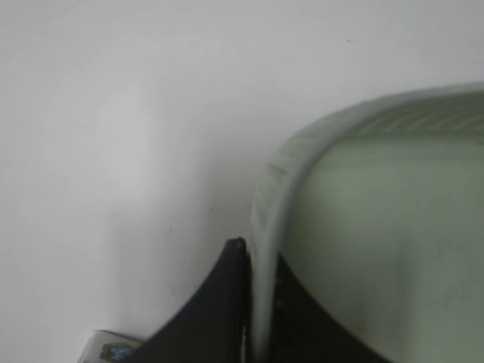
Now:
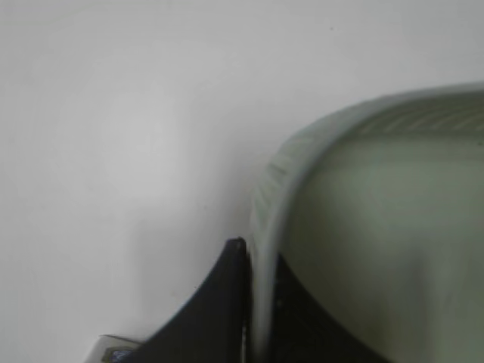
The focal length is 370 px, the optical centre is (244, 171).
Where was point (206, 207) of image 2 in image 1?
[212, 208]
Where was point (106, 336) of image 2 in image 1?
[101, 331]
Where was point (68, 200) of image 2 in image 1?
[73, 191]
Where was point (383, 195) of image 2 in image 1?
[394, 212]
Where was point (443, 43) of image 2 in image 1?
[453, 65]
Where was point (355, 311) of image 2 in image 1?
[358, 322]
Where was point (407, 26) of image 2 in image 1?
[421, 46]
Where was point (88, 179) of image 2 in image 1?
[95, 172]
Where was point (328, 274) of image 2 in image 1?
[337, 286]
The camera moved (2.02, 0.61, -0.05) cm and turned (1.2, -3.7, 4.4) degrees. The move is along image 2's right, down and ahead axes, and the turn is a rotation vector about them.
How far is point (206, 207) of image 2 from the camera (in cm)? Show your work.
Same point in image 1: (212, 208)
Lens distortion: small
Without the rotation = (212, 208) rotated by (-1.2, 3.7, -4.4) degrees = (239, 217)
Shift in x = 239 - 206 = 33 px
Pixels from centre = 239 - 244 = -5 px
Depth = (focal length * move right - pixels from centre * move ahead) / shift = (370 * 2.02 - (-5) * (-0.05)) / 33 = (747.4 - 0.25) / 33 = 747.15 / 33 = 22.6 cm
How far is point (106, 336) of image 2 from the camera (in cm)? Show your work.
Same point in image 1: (101, 331)
Lens distortion: small
Without the rotation = (101, 331) rotated by (-1.2, 3.7, -4.4) degrees = (139, 346)
Shift in x = 139 - 106 = 33 px
Pixels from centre = 139 - 244 = -105 px
Depth = (focal length * move right - pixels from centre * move ahead) / shift = (370 * 2.02 - (-105) * (-0.05)) / 33 = (747.4 - 5.25) / 33 = 742.15 / 33 = 22.5 cm
